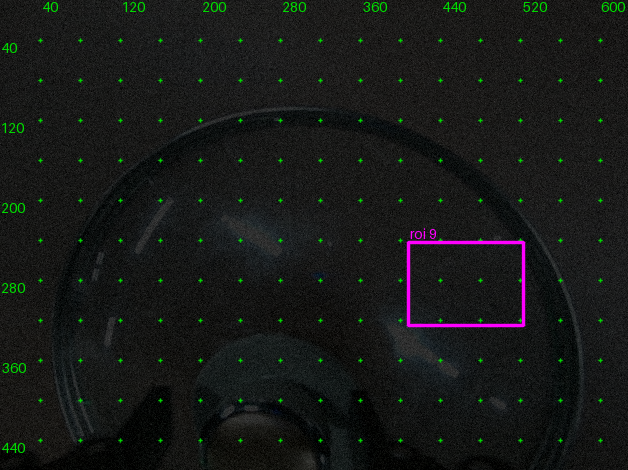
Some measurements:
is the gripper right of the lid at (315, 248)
No.
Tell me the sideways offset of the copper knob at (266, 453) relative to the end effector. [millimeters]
Right by 4 mm.
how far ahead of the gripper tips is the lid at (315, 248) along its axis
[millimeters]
About 27 mm.
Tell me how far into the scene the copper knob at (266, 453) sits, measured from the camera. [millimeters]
About 136 mm.
